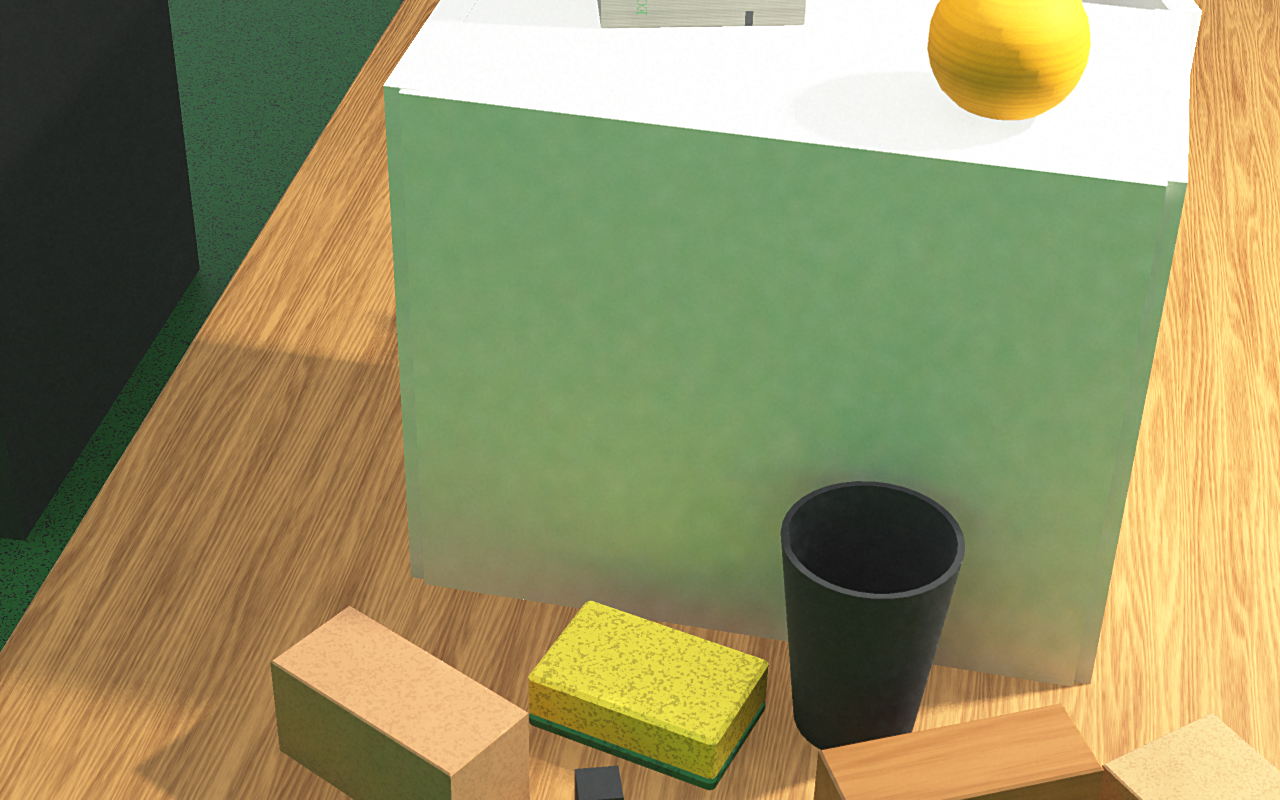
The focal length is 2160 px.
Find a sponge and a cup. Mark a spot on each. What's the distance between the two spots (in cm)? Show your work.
Sponge: at (648, 694), depth ≈ 92.7 cm
Cup: at (861, 635), depth ≈ 88.6 cm
Offset in the image plane ≈ 9.2 cm
Depth offset = 92.7 − 88.6 = 4.1 cm
Straight-line distance = √(offset in the image plane² + depth offset²) = √(9.2² + 4.1²) = 10.1 cm
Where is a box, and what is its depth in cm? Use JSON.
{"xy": [395, 719], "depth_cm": 87.8}
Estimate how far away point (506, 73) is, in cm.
88.9
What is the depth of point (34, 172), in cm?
231.3
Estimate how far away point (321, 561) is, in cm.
104.0
